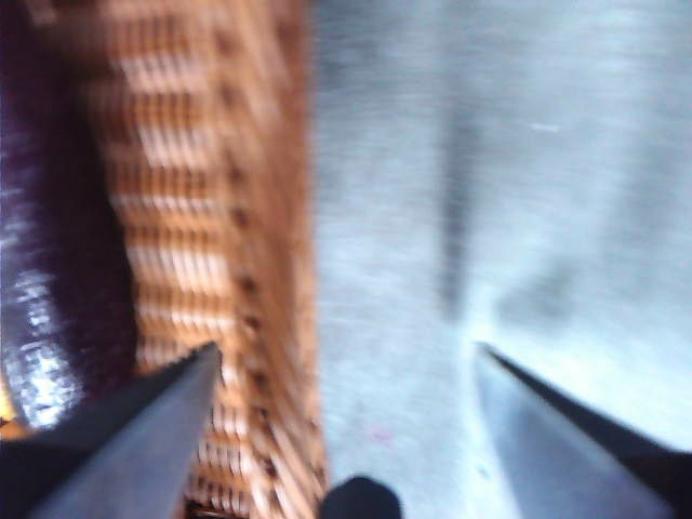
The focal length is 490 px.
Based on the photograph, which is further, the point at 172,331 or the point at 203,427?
the point at 172,331

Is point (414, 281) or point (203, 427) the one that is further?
point (414, 281)

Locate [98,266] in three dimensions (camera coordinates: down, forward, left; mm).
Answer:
(3, 147, 77)

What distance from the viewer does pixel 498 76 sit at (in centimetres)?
12.0

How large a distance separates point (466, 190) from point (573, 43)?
42 millimetres

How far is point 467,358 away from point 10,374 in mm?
135

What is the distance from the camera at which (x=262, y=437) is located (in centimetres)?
8.1

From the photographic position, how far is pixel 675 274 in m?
0.121

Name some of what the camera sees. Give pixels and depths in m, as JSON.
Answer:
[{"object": "wicker wall", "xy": [204, 238], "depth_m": 0.145}]

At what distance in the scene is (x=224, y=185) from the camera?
0.136 m

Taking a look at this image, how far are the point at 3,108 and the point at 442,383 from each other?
0.146 metres

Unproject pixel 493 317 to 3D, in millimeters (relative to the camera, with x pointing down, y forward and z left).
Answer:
(17, 143, -41)

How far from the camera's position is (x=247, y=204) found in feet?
0.443

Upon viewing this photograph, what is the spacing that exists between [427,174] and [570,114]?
38 millimetres

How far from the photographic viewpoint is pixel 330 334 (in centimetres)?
16.8

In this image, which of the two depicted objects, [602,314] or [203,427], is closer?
[203,427]

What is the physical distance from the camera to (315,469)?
0.095m

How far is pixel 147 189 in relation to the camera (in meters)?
0.146
